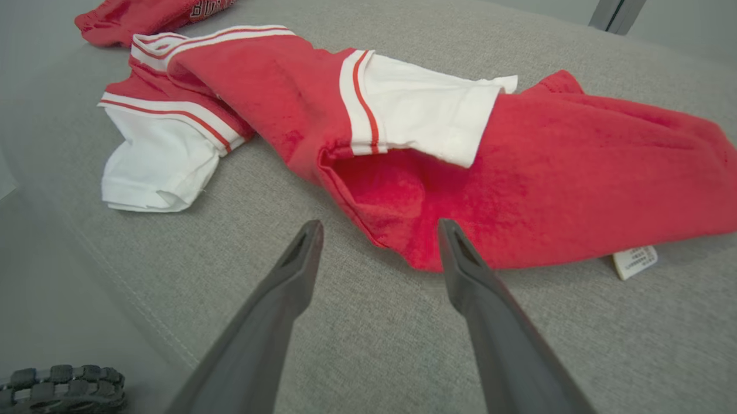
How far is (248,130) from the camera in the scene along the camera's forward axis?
211mm

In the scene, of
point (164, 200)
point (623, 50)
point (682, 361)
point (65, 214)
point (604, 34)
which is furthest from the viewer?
point (604, 34)

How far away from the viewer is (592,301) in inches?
5.53

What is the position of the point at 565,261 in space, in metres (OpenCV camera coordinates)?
(0.091, 0.025, 0.132)

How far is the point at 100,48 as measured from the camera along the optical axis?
0.339 meters

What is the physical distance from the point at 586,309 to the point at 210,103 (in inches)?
10.87

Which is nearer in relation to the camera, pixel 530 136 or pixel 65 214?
pixel 530 136

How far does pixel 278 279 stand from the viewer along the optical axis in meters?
0.079

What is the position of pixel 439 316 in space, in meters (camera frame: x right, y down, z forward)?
(0.036, 0.056, 0.147)

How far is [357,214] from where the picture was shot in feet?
0.458

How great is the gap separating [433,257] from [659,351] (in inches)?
4.40

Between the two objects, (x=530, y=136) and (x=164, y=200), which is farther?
(x=164, y=200)

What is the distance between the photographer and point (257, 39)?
21.1 cm

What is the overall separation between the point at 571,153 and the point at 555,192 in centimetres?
2.2

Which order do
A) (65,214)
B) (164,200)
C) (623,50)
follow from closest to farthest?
(164,200) → (65,214) → (623,50)

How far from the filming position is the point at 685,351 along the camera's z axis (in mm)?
125

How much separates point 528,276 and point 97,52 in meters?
0.506

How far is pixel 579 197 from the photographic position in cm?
13.1

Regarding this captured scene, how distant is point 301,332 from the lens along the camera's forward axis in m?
0.156

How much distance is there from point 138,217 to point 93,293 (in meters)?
0.062

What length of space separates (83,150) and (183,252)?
6.61 inches

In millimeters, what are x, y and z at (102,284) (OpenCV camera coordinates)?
(-190, 56, 199)
